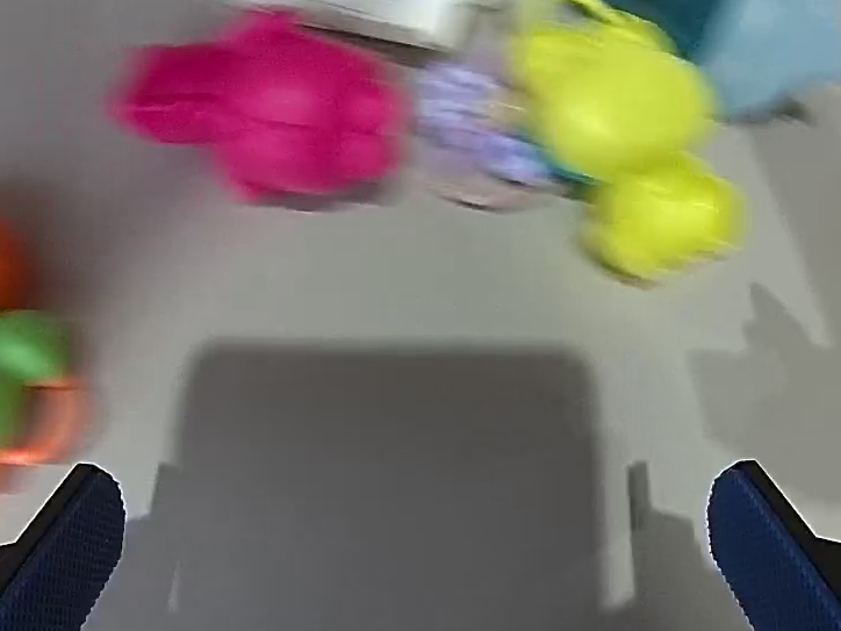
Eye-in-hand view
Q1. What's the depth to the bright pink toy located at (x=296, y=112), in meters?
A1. 0.151 m

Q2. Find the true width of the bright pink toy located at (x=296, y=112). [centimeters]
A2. 3.8 cm

